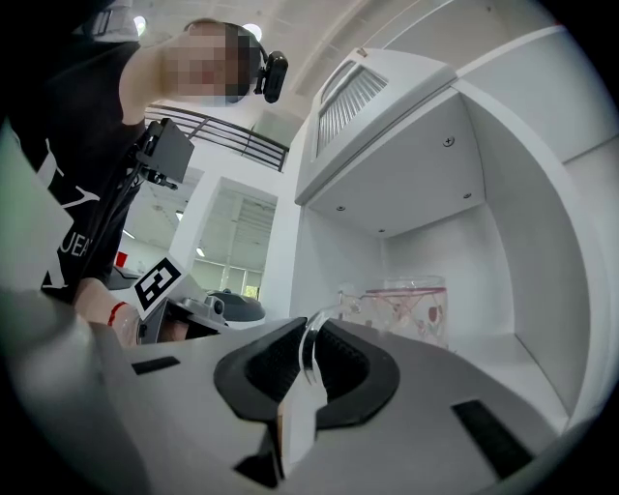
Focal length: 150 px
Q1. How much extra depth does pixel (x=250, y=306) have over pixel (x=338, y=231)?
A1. Approximately 42.8 cm

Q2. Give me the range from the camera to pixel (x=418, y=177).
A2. Approximately 16.4 cm

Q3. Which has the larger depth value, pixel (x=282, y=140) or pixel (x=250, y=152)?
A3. Pixel (x=282, y=140)

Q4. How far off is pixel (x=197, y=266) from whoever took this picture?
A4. Approximately 375.2 cm

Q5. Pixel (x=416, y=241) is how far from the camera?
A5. Approximately 29.5 cm

